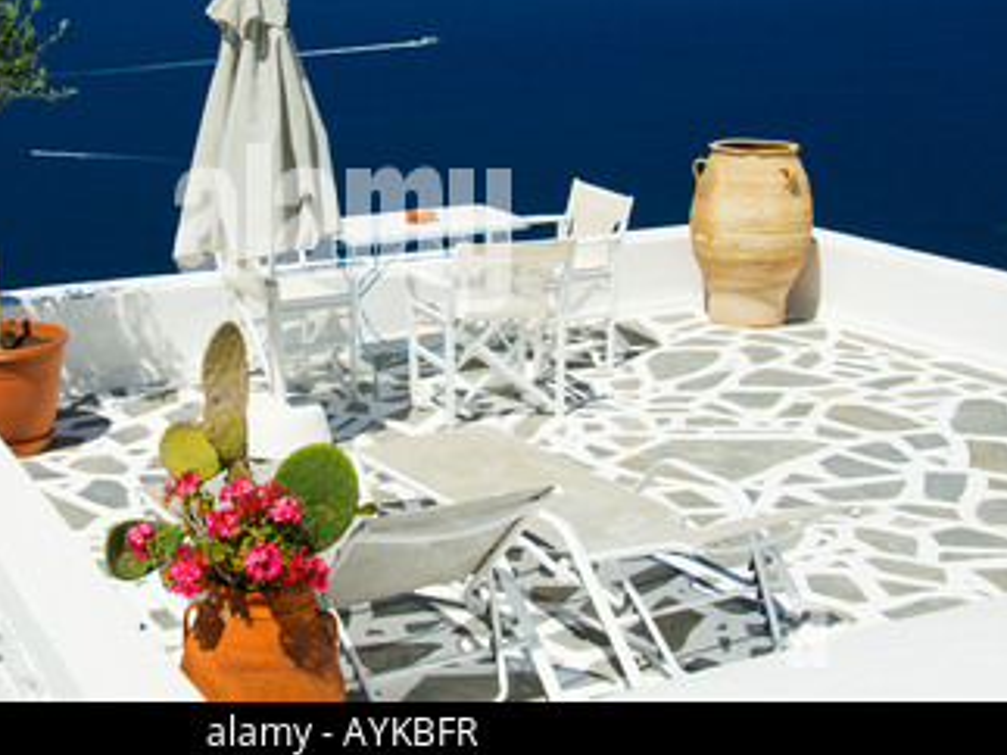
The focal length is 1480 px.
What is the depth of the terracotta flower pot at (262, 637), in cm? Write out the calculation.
Opposite edges: (181, 644), (338, 644)
Real span: about 35.0 cm
Span in the image = 338 - 181 = 157 px
Distance from the camera = focal length * real span / span in the image = 1480 * 35.0 / 157 = 329.9 cm
